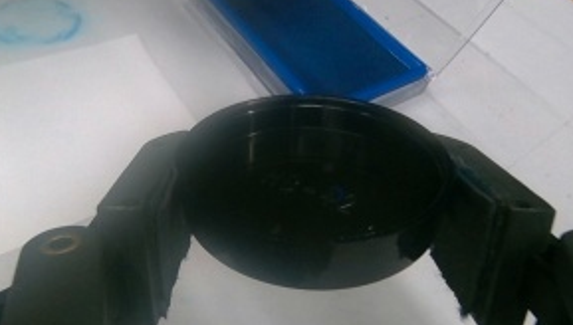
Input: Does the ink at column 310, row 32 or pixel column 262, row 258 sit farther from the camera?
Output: My answer is the ink at column 310, row 32.
